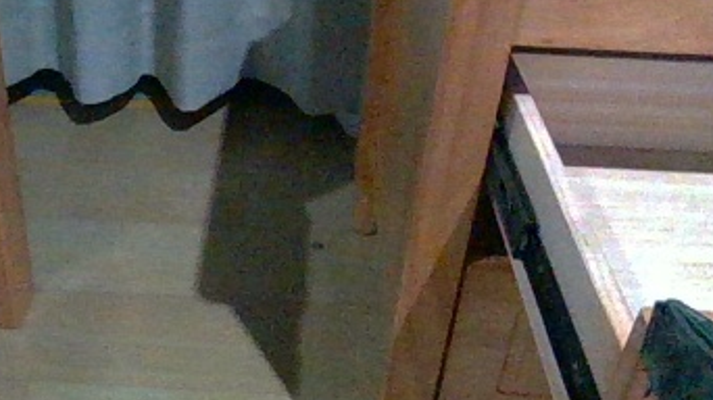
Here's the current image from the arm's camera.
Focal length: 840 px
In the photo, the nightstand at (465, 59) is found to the right of the gripper.
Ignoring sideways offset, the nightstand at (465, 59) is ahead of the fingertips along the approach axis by 332 millimeters.
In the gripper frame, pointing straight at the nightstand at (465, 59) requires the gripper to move down.
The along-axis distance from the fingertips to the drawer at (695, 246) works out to 245 millimeters.
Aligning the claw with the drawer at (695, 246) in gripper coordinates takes 213 millimeters right and 169 millimeters down.
